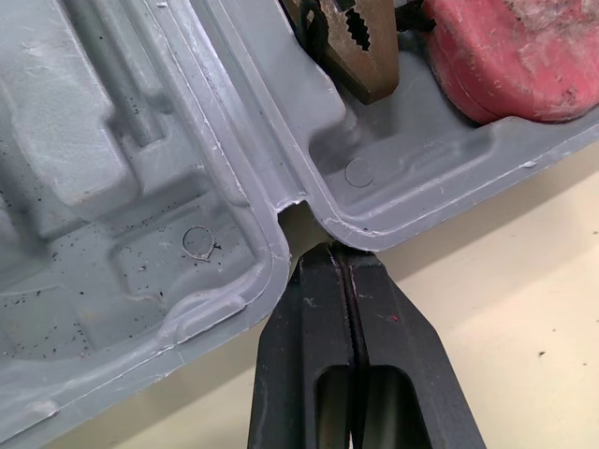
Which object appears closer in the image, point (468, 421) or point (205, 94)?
point (468, 421)

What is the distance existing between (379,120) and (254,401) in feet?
0.25

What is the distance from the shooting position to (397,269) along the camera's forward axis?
98 mm

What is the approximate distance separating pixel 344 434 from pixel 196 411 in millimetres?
45

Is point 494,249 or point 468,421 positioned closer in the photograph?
point 468,421

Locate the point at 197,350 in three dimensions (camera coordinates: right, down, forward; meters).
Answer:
(-0.022, 0.026, 0.077)

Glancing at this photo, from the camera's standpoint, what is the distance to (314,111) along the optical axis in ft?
0.29

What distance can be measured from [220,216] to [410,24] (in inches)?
2.75

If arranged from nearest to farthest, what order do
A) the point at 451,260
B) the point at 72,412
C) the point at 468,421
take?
the point at 468,421, the point at 72,412, the point at 451,260

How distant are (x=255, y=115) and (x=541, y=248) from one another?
0.287 feet

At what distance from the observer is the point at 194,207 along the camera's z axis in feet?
0.30

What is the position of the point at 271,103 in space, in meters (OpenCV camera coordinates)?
(-0.007, -0.028, 0.085)

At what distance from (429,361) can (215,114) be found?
66 mm

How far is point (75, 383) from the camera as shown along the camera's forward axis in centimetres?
7.5

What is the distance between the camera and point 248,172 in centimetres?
8.2

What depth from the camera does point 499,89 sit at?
0.09 metres

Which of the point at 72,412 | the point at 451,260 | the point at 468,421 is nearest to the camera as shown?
the point at 468,421

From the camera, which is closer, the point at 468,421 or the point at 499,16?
the point at 468,421

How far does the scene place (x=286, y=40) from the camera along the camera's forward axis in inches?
3.46

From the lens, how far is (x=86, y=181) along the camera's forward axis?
8.1cm

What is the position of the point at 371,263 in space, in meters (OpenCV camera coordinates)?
(0.016, 0.009, 0.086)

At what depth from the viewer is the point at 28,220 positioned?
83 mm

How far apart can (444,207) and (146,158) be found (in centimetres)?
7.0
